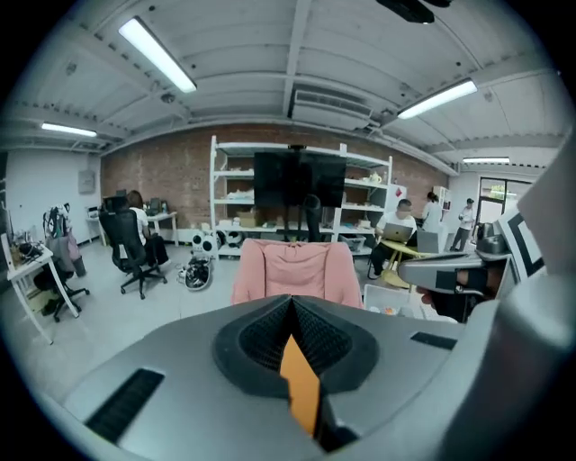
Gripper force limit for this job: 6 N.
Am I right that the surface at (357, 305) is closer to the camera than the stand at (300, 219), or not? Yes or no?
Yes

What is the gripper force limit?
The gripper force limit is 6 N.

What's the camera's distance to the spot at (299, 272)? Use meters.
0.74

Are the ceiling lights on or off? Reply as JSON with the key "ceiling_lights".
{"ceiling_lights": "on"}

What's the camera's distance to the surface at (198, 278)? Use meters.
1.42

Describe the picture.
A wide fisheye view from a gripper shows a bright office or workshop with a pink chair in front, white shelves against a brick wall, and several people around the room.

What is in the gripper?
A flat orange object

